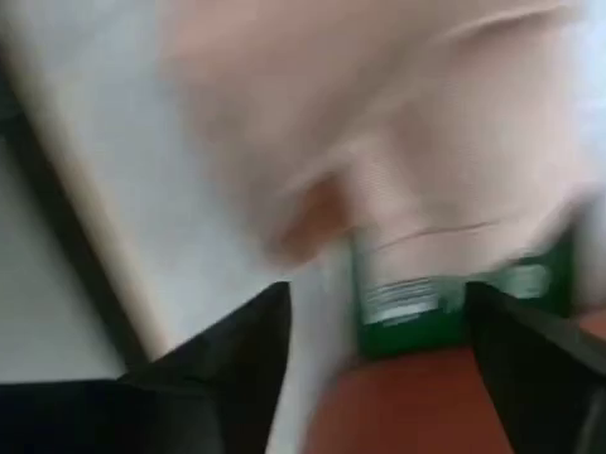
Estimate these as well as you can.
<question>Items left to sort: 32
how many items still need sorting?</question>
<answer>32 items</answer>
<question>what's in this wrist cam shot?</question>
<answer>A blurry close-up of a pale surface with pinkish, fabric-like material, a green item with white markings, something reddish-orange and dark gripper fingers at the bottom.</answer>
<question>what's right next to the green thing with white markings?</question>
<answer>The pinkish, fabric-like material is right next to it.</answer>
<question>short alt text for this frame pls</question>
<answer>Blurry gripper view of pinkish material and green item</answer>
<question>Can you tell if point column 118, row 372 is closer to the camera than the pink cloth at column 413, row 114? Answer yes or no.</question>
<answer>no</answer>
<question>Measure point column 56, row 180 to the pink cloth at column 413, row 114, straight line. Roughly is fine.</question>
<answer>Around 131 mm, point to point.</answer>
